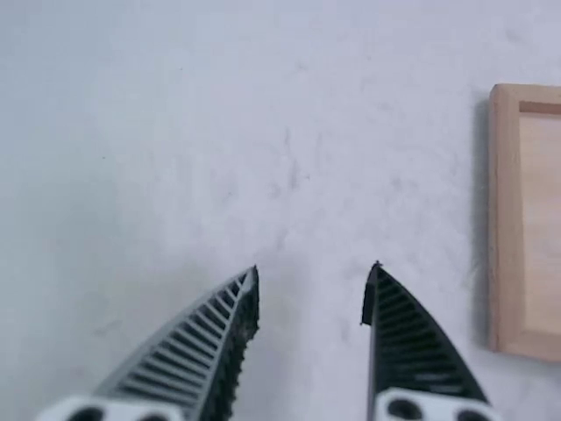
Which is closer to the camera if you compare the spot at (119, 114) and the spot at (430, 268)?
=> the spot at (430, 268)
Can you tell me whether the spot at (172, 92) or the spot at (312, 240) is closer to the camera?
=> the spot at (312, 240)
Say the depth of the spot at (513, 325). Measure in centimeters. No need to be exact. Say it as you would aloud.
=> fourteen centimetres
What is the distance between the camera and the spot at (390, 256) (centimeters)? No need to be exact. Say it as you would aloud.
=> sixteen centimetres
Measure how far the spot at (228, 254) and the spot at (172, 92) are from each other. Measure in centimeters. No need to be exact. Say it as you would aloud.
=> nine centimetres
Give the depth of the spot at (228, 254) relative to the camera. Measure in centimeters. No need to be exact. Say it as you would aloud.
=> sixteen centimetres
